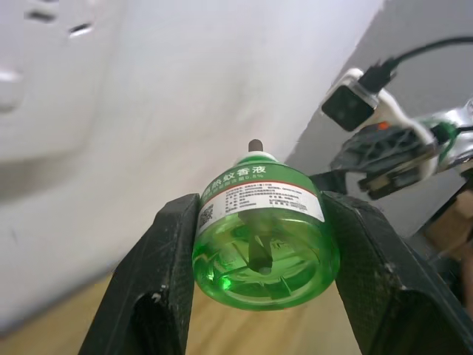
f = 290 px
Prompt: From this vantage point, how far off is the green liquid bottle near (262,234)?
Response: 7.8 centimeters.

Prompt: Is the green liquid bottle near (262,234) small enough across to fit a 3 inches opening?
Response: Yes.

